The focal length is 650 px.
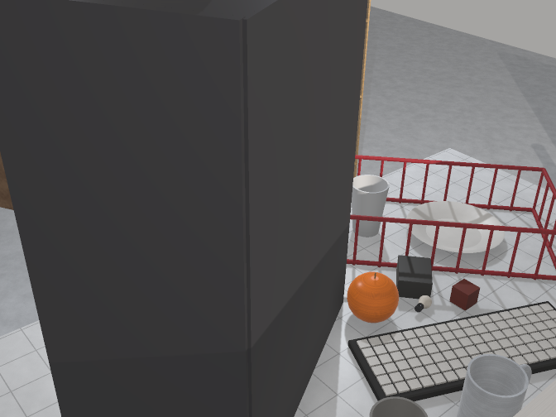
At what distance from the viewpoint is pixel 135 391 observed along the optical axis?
708 millimetres

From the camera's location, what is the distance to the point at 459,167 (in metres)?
1.510

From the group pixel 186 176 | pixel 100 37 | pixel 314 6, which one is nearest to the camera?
pixel 100 37

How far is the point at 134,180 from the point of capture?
1.846 feet

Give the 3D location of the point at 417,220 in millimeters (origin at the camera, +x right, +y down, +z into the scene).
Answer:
(240, 21, 1107)

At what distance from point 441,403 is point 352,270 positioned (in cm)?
32.1

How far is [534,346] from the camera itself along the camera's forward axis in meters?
0.967

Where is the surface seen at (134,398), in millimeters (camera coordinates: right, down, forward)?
(-157, 208, 714)

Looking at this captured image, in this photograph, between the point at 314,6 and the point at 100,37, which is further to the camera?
the point at 314,6

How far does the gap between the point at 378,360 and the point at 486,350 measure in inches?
6.58

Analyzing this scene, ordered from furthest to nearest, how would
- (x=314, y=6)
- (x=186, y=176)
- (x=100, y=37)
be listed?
(x=314, y=6)
(x=186, y=176)
(x=100, y=37)

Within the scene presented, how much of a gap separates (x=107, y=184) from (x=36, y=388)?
47.1cm

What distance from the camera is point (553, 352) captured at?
95.7 cm

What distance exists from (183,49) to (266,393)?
395mm

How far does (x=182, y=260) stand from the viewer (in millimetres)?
589

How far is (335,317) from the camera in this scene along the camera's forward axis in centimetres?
103.5

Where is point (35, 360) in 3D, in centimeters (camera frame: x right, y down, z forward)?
(-35.6, 22.3, 96.0)

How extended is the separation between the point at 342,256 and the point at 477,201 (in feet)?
1.664

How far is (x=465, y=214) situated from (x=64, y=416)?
0.859 metres

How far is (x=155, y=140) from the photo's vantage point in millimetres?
534

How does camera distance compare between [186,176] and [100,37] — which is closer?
[100,37]

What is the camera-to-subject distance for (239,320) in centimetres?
60.1
